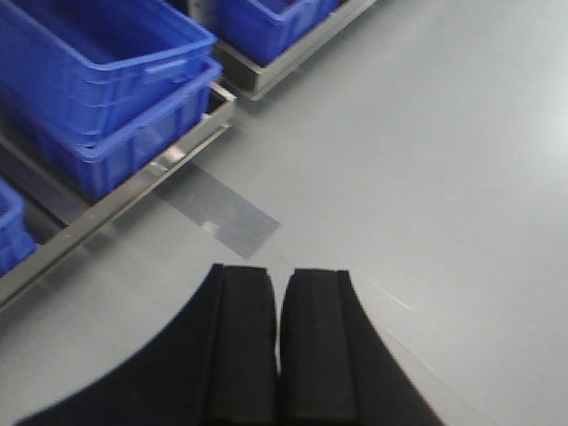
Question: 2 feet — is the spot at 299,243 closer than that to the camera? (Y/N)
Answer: N.

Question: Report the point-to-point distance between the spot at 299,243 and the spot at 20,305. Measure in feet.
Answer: 2.1 feet.

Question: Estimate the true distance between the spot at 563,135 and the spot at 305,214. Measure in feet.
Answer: 2.7 feet.

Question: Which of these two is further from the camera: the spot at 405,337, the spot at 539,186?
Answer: The spot at 539,186.

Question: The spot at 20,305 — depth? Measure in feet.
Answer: 3.7 feet.

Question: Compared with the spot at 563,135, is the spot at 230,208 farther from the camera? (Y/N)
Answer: N.

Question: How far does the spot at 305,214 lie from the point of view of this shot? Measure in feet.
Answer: 4.4 feet.

